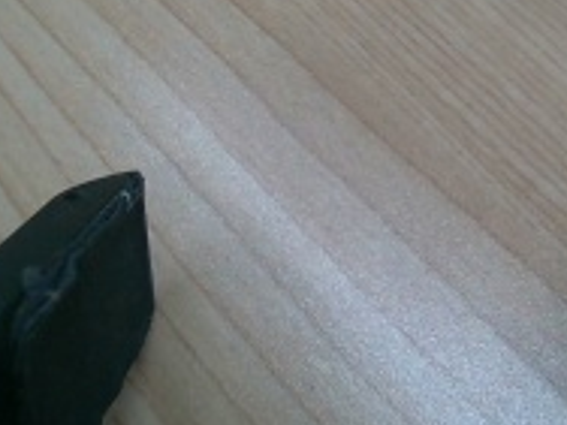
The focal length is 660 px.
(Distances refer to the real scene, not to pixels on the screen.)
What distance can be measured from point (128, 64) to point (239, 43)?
0.071ft

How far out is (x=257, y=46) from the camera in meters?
0.13

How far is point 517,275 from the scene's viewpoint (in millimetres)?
102

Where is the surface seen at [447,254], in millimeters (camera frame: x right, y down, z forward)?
(27, 7, 105)

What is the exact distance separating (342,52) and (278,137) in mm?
22

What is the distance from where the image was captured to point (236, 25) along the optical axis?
12.9 cm

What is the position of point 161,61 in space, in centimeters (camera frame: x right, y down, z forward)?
(-2.3, -2.9, 12.7)

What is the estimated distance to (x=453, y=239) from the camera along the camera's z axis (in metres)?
0.11

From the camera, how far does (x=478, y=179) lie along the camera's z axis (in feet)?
0.36

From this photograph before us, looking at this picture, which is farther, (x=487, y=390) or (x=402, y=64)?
(x=402, y=64)

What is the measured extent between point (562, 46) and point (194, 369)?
88 mm

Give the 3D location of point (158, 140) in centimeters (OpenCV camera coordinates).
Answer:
(-2.2, -1.3, 12.0)

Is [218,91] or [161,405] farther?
[218,91]

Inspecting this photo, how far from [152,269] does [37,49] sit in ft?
0.18

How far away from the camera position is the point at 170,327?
105 mm

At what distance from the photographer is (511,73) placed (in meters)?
0.12

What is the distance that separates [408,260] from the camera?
0.10 meters

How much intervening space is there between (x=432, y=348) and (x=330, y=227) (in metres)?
0.03

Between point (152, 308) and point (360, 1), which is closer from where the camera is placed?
point (152, 308)

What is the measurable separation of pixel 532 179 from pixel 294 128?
43mm

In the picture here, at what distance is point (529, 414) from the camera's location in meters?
0.09
